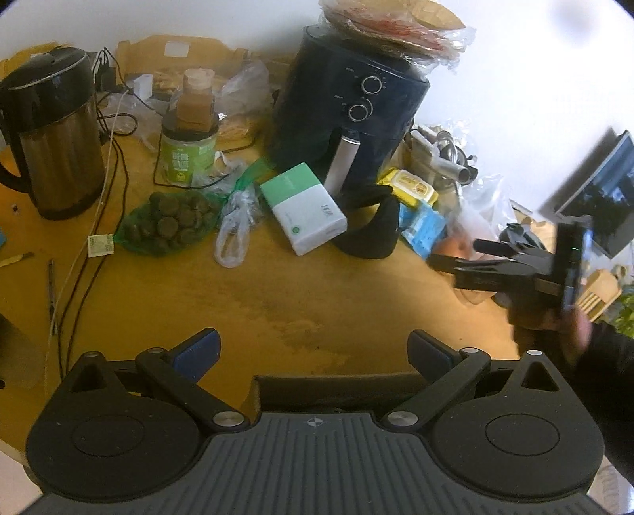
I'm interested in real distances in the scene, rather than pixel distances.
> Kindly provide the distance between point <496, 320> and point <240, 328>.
528 mm
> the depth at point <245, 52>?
625 mm
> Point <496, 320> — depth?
549 mm
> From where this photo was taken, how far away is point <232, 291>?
403 mm
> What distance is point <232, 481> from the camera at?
41 mm
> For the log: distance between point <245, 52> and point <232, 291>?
650 mm
